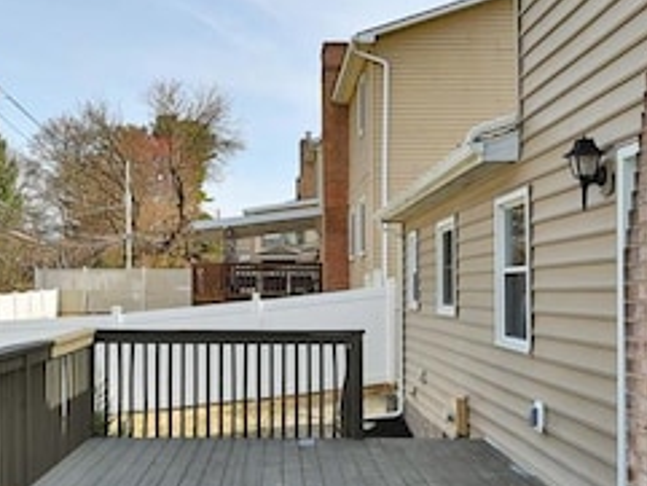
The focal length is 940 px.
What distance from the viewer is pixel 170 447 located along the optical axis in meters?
7.41

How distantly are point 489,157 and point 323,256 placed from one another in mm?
13612

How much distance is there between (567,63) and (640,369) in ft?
10.3

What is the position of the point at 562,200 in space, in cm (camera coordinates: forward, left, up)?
(559, -141, 24)

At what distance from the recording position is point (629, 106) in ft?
15.2

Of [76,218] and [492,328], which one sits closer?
[492,328]

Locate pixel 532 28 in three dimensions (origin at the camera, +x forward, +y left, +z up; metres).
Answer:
(6.54, -1.42, 1.43)

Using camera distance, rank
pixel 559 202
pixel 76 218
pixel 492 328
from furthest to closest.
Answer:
pixel 76 218 → pixel 492 328 → pixel 559 202

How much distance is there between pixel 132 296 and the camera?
1003 inches

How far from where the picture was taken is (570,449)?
5.31m

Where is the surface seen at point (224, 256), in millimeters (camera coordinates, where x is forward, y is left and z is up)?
(30905, 3264, -511)

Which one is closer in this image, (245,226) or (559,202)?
(559,202)

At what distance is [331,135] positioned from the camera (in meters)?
19.6

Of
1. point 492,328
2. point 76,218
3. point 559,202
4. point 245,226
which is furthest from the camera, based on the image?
point 76,218

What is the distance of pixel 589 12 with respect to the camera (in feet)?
17.5

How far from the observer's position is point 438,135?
48.7 feet

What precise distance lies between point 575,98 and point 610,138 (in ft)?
2.27

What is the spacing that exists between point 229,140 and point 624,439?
96.3ft

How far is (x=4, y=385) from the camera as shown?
212 inches

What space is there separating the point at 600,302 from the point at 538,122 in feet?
5.60

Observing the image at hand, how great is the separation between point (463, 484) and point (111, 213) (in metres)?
27.4

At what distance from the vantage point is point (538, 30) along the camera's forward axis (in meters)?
6.40

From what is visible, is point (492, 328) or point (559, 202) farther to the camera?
point (492, 328)
